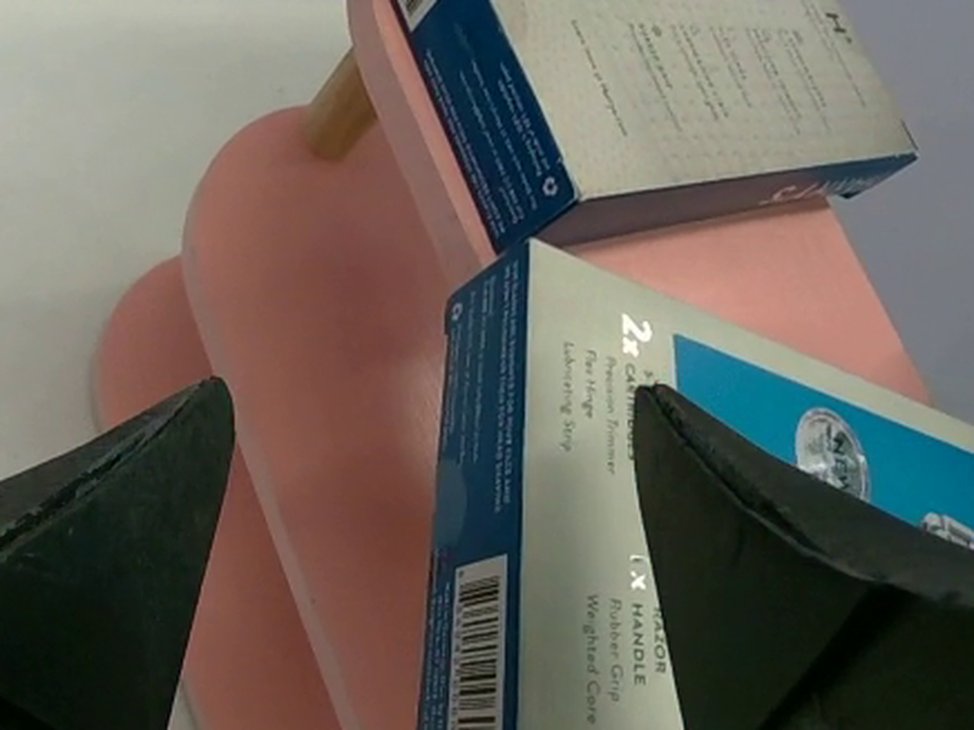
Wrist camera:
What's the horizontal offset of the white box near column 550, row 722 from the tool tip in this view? 2.0 centimeters to the right
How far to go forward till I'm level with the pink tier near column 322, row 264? Approximately 18.5 centimeters
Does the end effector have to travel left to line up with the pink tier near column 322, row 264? Yes
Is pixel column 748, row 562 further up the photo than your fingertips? No
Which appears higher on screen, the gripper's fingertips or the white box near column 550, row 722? The gripper's fingertips
